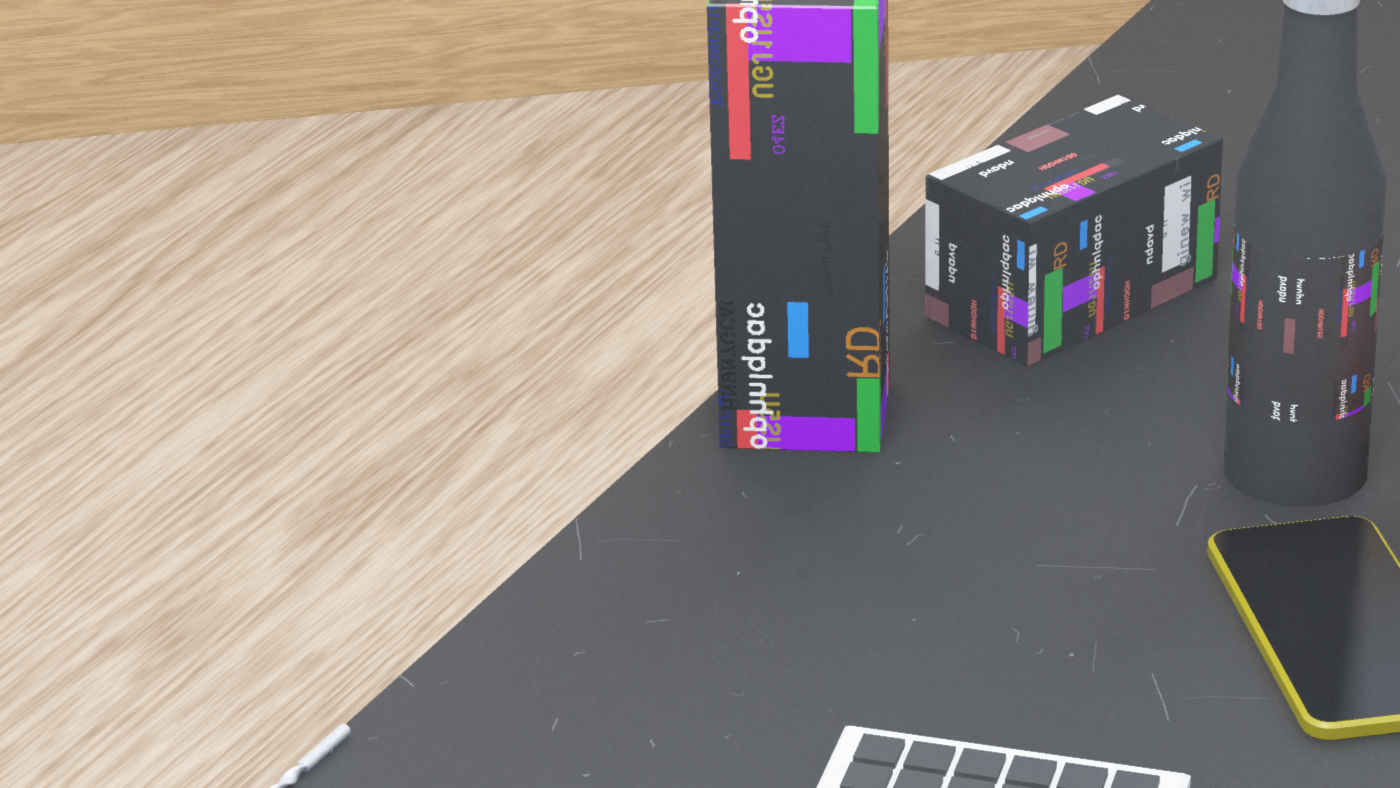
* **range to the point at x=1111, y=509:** 1.59 m.
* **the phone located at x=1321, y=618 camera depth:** 1.50 m.
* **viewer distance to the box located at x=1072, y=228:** 1.68 m.
